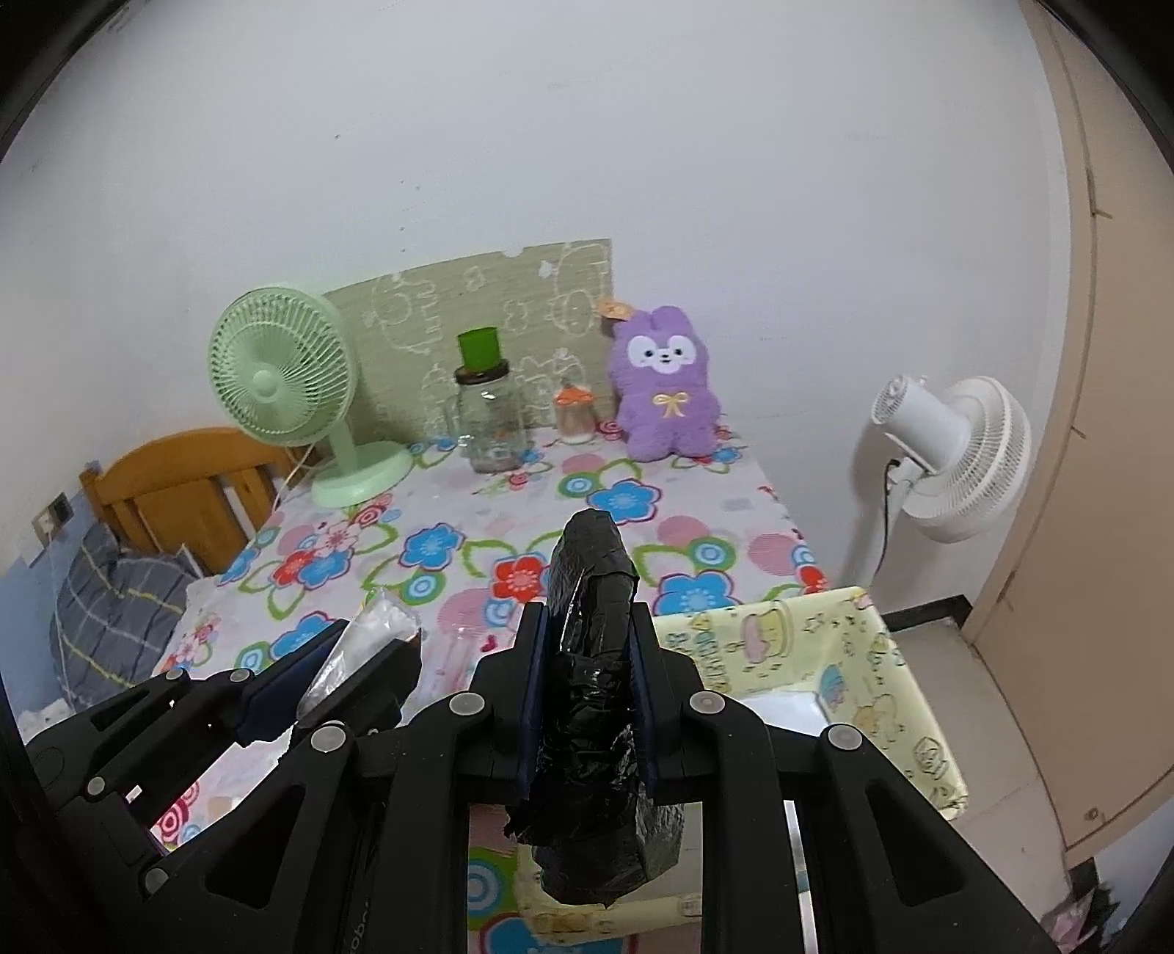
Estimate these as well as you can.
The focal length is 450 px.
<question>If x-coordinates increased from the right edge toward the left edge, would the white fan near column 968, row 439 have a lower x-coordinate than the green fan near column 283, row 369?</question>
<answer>yes</answer>
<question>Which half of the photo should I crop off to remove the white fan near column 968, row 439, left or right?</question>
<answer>right</answer>
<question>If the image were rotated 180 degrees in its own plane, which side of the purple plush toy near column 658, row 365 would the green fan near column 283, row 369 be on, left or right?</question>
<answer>right</answer>
